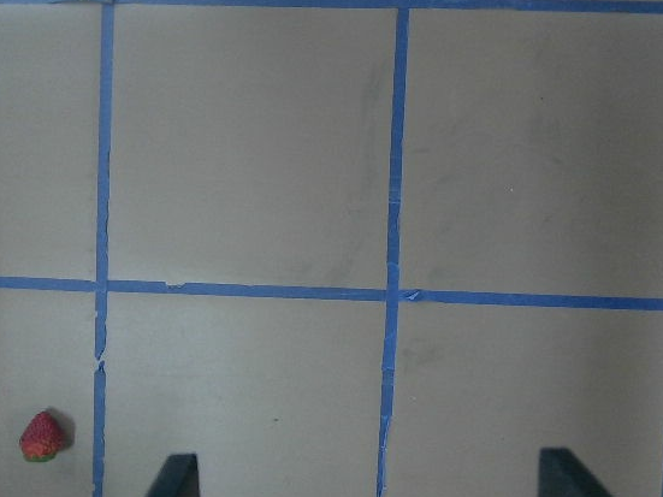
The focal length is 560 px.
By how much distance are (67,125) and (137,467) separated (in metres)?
0.295

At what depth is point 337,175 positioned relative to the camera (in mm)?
462

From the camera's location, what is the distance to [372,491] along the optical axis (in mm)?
470

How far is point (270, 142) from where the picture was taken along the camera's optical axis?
0.462m

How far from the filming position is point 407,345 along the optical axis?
0.465 meters

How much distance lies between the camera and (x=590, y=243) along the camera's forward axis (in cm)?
46.0

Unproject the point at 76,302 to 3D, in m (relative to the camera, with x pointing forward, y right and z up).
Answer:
(0.468, -0.216, -0.046)

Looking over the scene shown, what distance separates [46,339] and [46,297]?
0.036 metres

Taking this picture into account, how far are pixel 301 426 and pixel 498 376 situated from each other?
17.1 cm

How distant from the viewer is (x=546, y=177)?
0.459 m

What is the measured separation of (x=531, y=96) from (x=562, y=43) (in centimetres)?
4.8

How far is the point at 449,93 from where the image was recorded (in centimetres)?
45.8

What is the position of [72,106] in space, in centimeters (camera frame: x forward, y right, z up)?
(46.3, -21.5, 11.8)

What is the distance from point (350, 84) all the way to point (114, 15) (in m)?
0.202

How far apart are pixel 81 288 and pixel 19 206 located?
86 millimetres

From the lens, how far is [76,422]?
471 millimetres

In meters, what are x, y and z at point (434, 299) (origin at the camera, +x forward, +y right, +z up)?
(0.464, 0.086, -0.042)

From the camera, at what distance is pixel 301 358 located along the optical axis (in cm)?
46.7
